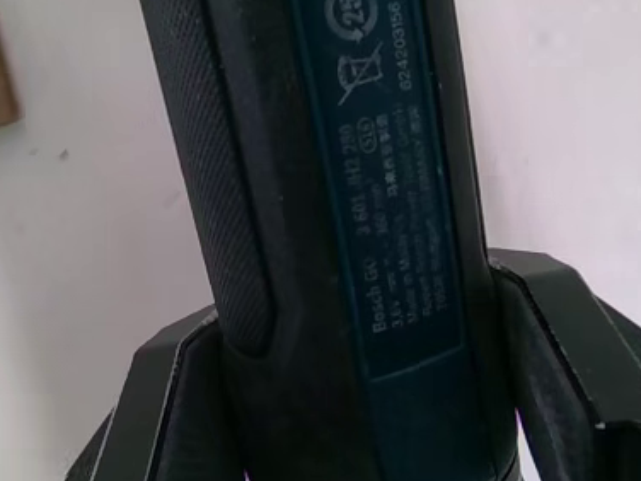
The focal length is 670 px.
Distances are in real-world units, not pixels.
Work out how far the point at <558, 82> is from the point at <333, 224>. 0.076 m
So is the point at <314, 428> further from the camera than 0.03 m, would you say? Yes
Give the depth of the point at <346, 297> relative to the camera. 0.071 m
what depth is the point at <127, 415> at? 0.070 m
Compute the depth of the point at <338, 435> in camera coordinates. 0.075 m
